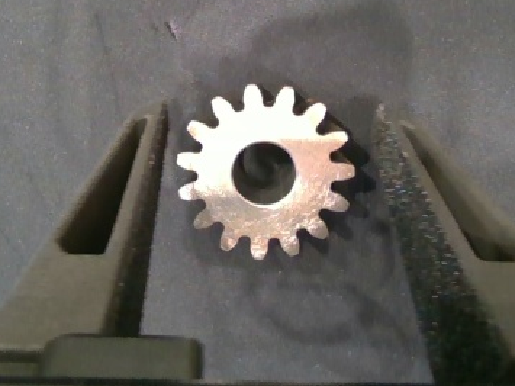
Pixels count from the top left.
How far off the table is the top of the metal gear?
0.6 in
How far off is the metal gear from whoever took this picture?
4.6 in
